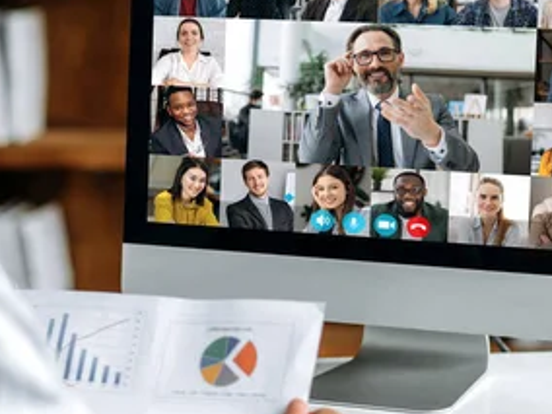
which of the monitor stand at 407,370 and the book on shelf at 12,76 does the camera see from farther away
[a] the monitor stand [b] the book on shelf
b
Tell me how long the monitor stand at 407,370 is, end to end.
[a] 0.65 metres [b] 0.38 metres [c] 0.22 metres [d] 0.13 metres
c
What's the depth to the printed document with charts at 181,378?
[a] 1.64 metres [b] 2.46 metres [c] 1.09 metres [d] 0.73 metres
b
